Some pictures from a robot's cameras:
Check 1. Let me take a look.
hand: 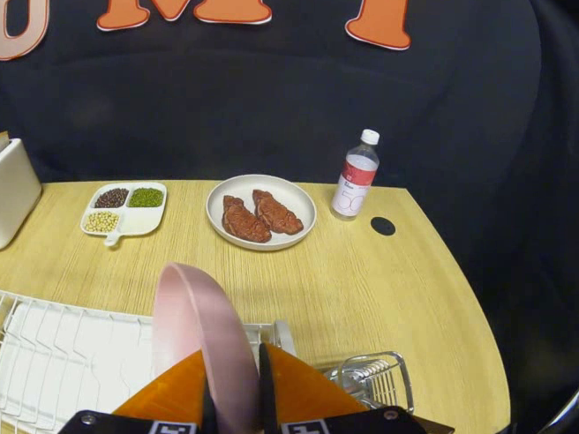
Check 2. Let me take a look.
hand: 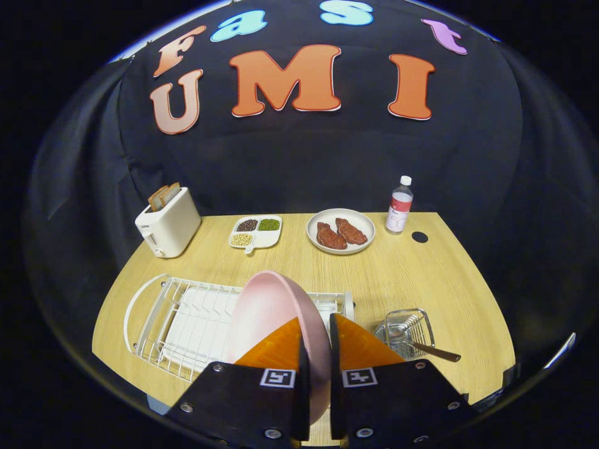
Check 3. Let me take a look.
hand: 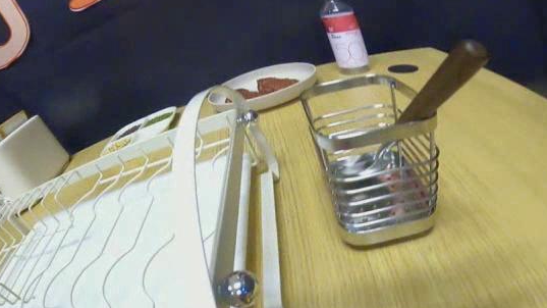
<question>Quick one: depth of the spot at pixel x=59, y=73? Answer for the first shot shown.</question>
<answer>406 mm</answer>
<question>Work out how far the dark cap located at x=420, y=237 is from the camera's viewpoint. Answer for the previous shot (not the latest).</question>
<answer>530 mm</answer>
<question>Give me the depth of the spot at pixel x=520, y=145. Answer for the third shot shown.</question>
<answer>259 mm</answer>
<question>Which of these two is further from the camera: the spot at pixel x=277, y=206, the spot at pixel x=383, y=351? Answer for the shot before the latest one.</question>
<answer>the spot at pixel x=277, y=206</answer>
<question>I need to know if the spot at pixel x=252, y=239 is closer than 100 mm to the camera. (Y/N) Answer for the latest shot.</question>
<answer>N</answer>
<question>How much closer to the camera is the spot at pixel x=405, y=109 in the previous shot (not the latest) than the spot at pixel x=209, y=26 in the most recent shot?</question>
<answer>221 mm</answer>
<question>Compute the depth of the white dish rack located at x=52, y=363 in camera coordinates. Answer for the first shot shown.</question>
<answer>219 mm</answer>
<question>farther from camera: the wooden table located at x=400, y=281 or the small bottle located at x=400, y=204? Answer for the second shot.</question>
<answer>the small bottle</answer>
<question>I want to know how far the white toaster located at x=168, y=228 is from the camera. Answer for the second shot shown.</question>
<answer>490 mm</answer>
